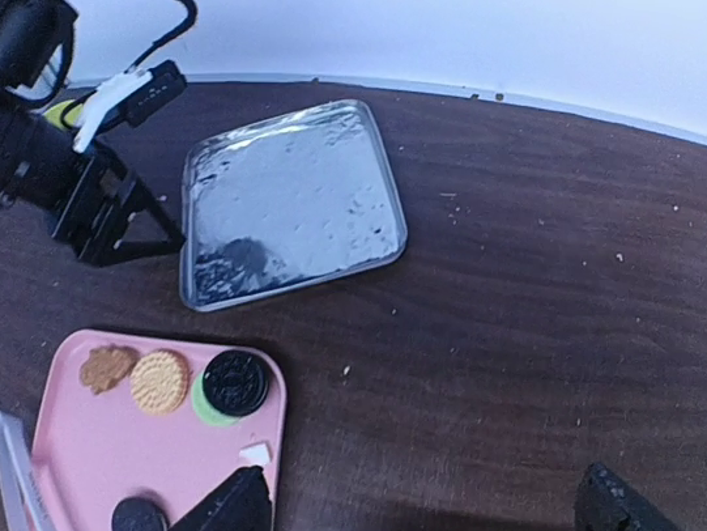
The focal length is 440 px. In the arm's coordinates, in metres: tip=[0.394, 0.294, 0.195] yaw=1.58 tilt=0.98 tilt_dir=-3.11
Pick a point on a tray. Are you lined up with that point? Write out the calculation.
Tray: at (293, 207)
Going straight down, the gripper lands at: (434, 503)
Offset right in the image ≈ -0.110 m
Offset up in the image ≈ 0.227 m
Image right, in the arm's axes = (cos(yaw), sin(yaw)) = (cos(1.58), sin(1.58)) = (-0.009, 1.000)
Image up, in the arm's axes = (-sin(yaw), cos(yaw)) = (-1.000, -0.009)
Move = offset right · image right + offset up · image up = -0.110 · (-0.009, 1.000) + 0.227 · (-1.000, -0.009) = (-0.226, -0.112) m
Goal = tip + move = (0.394, 0.294) + (-0.226, -0.112) = (0.168, 0.182) m
Distance to move = √((-0.226)² + (-0.112)²) = 0.252 m
Lined up (within 0.02 m)? 0.252 ≥ 0.02, so no
